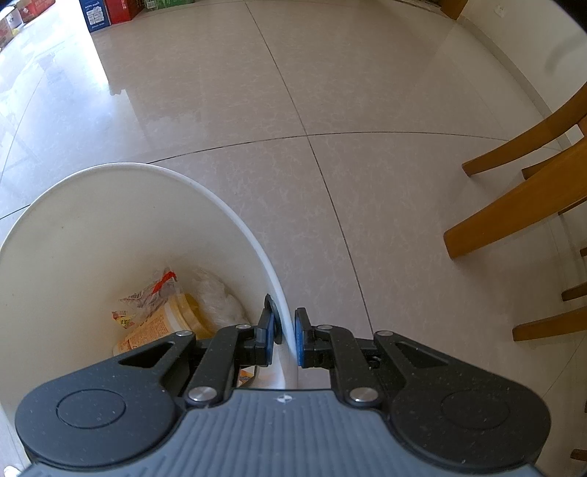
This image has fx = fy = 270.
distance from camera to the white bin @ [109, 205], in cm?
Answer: Roughly 15.9 cm.
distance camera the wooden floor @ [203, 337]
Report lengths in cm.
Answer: No wooden floor visible.
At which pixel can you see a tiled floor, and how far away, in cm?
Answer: [330, 91], 56.1 cm
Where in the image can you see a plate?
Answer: Plate not found.
